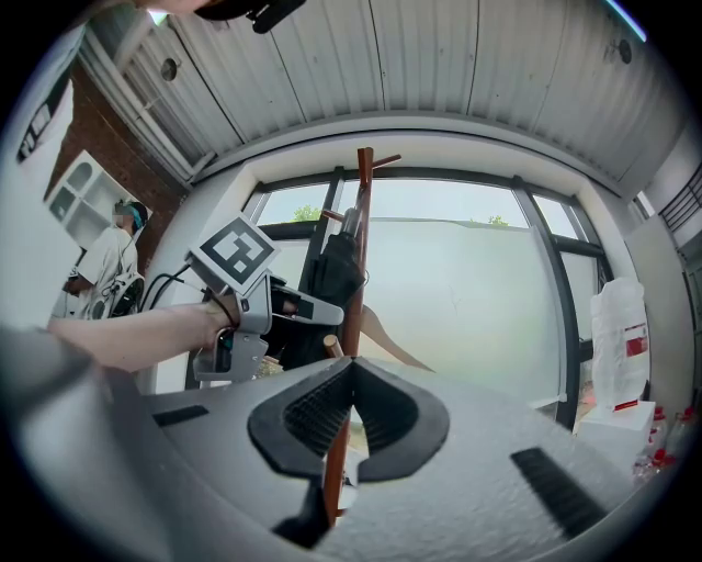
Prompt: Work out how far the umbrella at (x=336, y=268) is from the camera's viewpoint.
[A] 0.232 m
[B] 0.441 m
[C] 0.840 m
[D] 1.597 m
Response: A

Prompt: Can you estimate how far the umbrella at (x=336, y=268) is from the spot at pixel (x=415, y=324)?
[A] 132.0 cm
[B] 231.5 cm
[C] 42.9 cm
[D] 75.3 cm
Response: D

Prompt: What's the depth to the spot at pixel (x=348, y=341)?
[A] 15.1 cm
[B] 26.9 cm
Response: B

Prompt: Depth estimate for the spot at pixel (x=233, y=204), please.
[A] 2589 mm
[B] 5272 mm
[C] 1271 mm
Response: C

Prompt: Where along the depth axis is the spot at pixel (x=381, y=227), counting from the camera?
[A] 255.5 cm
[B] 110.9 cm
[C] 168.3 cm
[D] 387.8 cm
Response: B

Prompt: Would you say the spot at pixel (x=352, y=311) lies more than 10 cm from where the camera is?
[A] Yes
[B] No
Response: A

